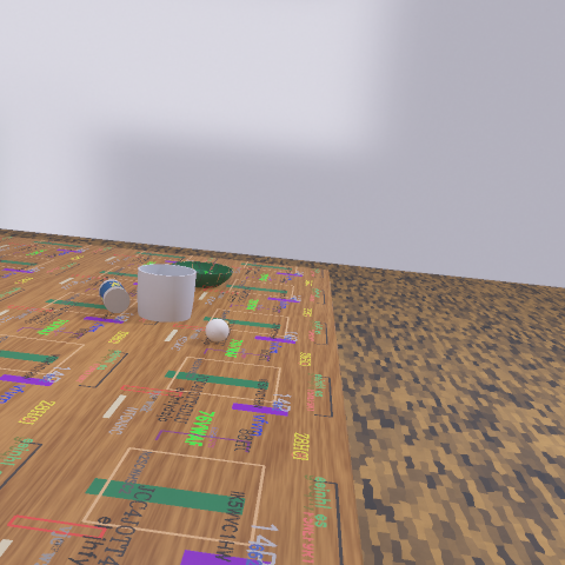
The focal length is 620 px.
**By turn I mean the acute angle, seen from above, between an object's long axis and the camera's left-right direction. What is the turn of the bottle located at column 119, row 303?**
66°

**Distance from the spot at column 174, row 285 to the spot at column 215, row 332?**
5.6 inches

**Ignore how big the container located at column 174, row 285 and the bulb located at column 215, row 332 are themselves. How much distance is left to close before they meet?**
3.7 inches

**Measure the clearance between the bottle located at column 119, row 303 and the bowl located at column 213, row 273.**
7.1 inches

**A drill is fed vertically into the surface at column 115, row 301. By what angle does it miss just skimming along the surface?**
0°

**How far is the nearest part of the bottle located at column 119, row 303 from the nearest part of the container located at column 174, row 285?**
0.5 inches

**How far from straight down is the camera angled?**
78°

